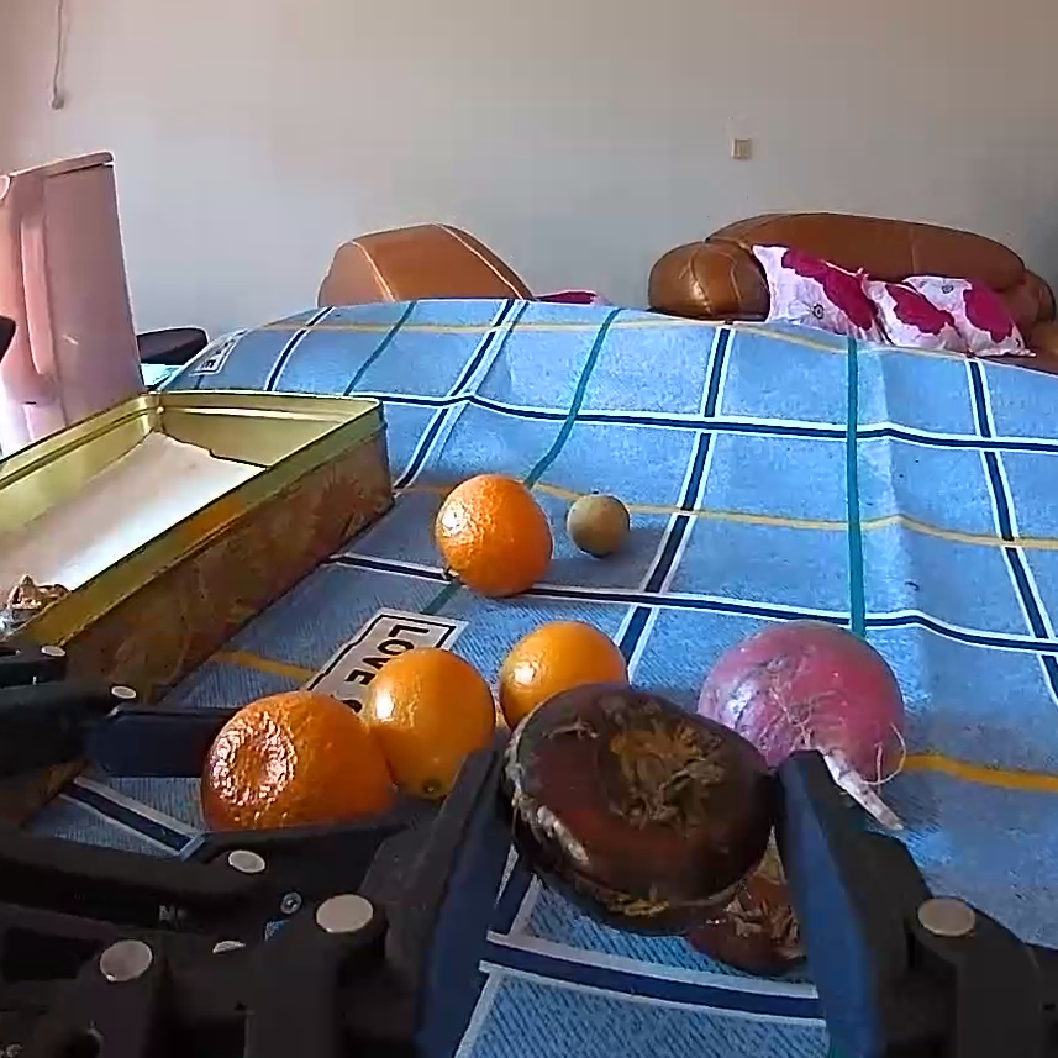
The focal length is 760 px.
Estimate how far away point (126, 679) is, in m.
0.207
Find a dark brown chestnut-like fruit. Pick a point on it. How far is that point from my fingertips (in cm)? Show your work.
Where the fingertips would meet: at (645, 782), depth ≈ 12.9 cm
Dark brown chestnut-like fruit: at (642, 801), depth ≈ 10.2 cm
Forward = object depth - fingertip depth = 10.2 - 12.9 = -2.7 cm
Right of the fingertips ≈ -0.1 cm
Down from the fingertips ≈ -0.5 cm
Straight-line distance = √(forward² + right² + down²) = √((-2.7)² + (-0.1)² + (-0.5)²) = 2.7 cm
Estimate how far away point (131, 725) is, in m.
0.148
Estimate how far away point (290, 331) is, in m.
0.507
